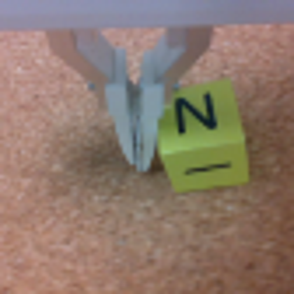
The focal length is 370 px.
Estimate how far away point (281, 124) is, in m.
0.180
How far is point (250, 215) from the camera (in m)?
0.160
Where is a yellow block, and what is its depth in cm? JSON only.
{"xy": [201, 138], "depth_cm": 15.8}
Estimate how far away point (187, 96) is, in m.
0.170
